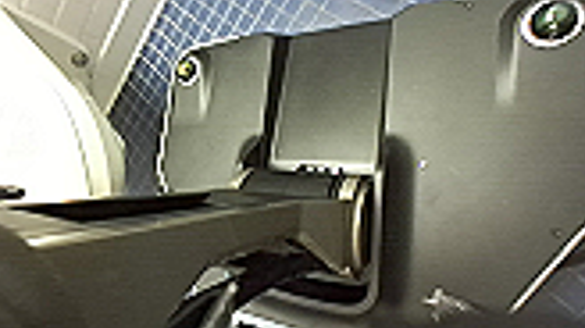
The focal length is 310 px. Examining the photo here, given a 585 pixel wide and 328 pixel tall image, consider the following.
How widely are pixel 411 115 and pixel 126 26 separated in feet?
3.145

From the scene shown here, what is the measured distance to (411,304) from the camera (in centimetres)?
37.8

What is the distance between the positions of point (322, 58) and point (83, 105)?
0.430 m

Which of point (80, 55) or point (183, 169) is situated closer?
point (183, 169)

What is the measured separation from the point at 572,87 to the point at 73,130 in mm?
696

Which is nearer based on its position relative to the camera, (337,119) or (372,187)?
(372,187)

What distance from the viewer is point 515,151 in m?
0.354

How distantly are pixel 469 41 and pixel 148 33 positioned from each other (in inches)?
39.47

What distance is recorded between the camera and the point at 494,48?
1.237ft

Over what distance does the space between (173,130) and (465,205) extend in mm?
502

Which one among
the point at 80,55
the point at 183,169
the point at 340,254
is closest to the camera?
the point at 340,254

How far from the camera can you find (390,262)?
39.5cm

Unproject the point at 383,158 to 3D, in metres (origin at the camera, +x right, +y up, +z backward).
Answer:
(0.110, 0.006, -0.382)

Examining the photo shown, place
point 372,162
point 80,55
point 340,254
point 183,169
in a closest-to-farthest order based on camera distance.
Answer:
1. point 340,254
2. point 372,162
3. point 183,169
4. point 80,55

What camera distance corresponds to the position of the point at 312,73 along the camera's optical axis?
0.526 meters

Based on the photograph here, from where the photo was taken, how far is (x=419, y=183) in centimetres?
39.2

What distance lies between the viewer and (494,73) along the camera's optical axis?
37.3 cm

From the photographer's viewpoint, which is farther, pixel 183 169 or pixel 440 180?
pixel 183 169

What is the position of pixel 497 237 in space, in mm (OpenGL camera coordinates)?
(231, -83, -355)

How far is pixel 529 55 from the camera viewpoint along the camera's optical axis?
1.177 ft

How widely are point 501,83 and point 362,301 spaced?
30.5cm

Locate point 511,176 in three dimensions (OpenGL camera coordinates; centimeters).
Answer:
(24.5, -1.4, -35.3)

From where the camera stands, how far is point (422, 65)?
1.346 ft
